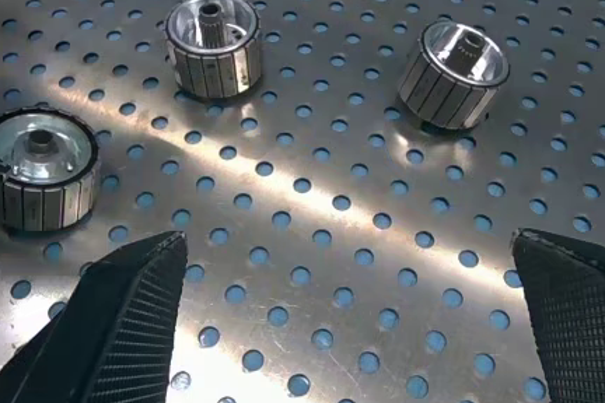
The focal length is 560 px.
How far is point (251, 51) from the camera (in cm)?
20.8
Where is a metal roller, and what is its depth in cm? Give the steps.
Pixel: (457, 70)
Edge pixels: (428, 121), (477, 31)
Apparent size = sqrt((477 - 428)^2 + (121 - 31)^2) = 102 px
True size ≈ 3.8 cm
Distance = focal length * true size / apparent size = 560 * 3.8 / 102 = 20.9 cm
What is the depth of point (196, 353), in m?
0.170
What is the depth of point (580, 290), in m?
0.081
